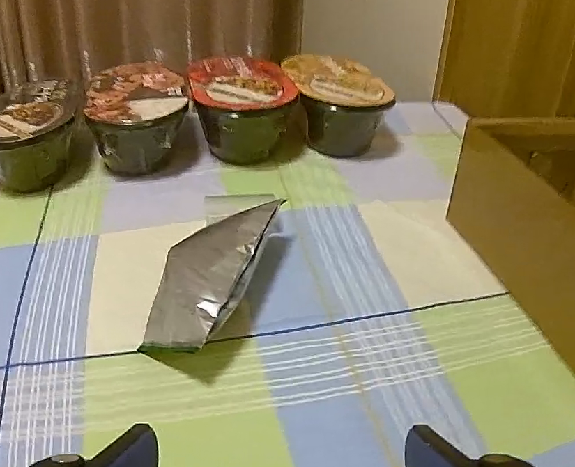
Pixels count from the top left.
Check which of the checked tablecloth at column 223, row 441 and the point at column 404, row 280 is farther from the camera.
The point at column 404, row 280 is the more distant one.
how far away is the point at column 5, row 428 from the checked tablecloth at column 223, row 441
They're about 17.3 cm apart.
Please tell me the depth of the point at column 188, row 417 as seen from the camera.
About 36.2 cm from the camera.
